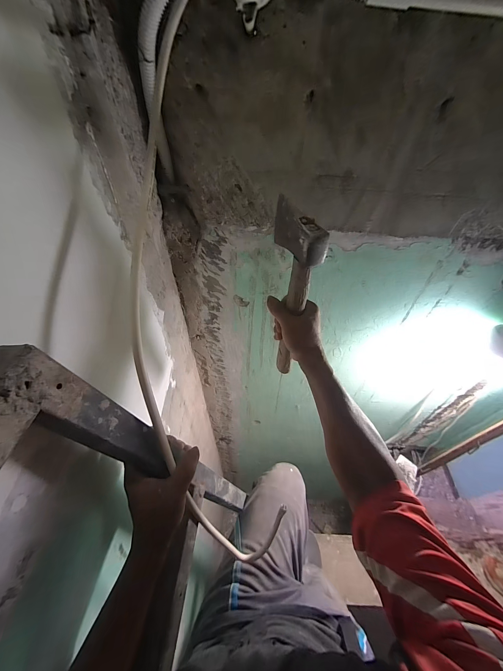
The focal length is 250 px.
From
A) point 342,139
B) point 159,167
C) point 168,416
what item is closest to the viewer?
point 342,139

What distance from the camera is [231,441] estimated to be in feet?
4.242

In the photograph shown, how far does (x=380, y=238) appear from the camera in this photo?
1.510 ft

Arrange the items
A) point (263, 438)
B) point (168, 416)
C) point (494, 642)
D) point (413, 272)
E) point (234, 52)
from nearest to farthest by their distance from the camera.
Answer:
point (494, 642) → point (234, 52) → point (413, 272) → point (168, 416) → point (263, 438)

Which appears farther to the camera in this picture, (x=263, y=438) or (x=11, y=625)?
(x=263, y=438)

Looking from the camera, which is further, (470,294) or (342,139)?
(470,294)

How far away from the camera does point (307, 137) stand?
36.5 centimetres

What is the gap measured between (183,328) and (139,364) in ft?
1.324

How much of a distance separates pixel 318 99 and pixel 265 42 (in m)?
0.088

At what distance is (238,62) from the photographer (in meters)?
0.317

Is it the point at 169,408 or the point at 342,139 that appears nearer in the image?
the point at 342,139

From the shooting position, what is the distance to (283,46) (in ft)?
0.994

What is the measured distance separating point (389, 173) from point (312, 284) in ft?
0.745

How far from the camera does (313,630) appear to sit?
43.5cm

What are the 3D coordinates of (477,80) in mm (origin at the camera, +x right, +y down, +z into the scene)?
(278, -313, 311)

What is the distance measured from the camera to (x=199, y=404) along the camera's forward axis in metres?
0.899

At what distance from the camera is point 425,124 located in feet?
1.131

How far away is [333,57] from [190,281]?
0.418m

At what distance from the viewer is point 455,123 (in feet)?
1.120

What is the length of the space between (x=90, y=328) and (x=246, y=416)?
34.00 inches

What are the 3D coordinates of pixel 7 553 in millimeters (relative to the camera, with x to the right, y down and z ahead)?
(-203, 182, 211)

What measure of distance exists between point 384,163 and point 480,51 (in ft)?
0.427

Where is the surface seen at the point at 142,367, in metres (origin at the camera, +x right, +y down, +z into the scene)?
(-0.114, 0.033, 0.263)
